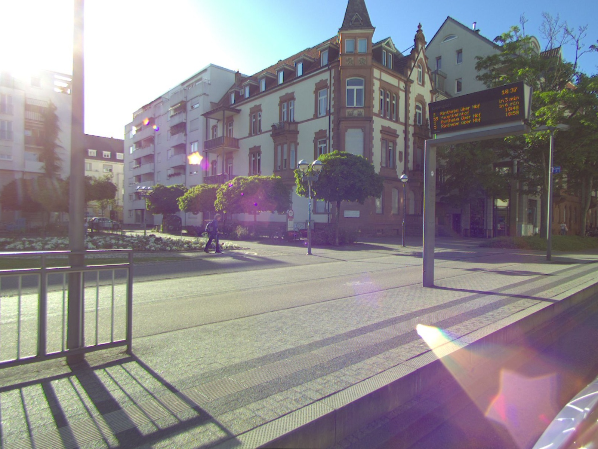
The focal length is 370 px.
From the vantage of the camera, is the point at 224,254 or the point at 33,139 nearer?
the point at 224,254

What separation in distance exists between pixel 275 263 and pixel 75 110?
31.4 ft

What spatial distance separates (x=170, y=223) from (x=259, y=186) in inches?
619

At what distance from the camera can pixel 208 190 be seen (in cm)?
3211

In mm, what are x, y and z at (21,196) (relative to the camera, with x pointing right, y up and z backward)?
(-28104, 2710, -36146)

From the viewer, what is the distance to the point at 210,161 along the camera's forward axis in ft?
145

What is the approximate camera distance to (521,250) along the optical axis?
17.4 m

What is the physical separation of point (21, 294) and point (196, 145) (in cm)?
4276

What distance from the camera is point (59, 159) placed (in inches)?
1730

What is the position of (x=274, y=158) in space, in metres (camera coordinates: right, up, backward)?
(-2.38, 6.02, -35.30)

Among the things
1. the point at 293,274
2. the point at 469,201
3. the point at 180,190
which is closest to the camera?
the point at 293,274

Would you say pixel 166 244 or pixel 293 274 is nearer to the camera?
pixel 293 274

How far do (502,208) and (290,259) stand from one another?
3753 cm

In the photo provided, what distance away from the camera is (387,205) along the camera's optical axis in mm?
31232

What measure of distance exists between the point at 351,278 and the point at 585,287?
4.35m

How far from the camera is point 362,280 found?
8.01 meters

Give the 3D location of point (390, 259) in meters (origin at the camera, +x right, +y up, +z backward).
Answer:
(3.28, -1.22, -13.64)

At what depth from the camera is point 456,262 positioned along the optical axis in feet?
39.1

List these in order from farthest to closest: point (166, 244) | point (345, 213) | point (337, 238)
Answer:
point (345, 213) → point (337, 238) → point (166, 244)

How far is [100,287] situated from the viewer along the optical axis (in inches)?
305

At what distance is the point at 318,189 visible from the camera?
68.0 ft

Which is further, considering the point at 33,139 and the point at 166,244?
the point at 33,139

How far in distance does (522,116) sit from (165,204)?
35696 mm
